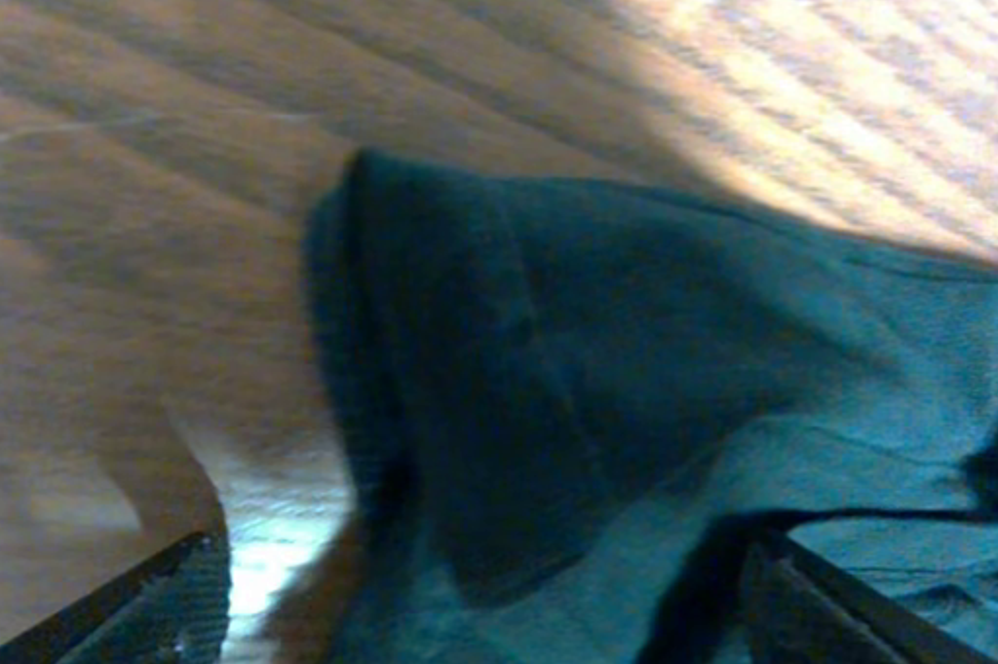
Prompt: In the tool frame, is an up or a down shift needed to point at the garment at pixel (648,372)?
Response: Up.

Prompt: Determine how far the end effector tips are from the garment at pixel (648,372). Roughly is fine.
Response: About 0.04 m.

